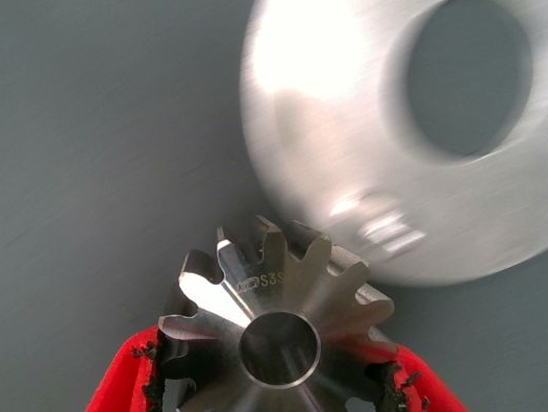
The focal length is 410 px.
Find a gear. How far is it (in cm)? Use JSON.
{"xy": [273, 336], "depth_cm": 8.3}
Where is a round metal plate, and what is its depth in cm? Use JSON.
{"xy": [344, 164], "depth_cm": 13.3}
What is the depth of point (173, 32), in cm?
12.5
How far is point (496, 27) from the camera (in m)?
0.128
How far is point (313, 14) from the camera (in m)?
0.119
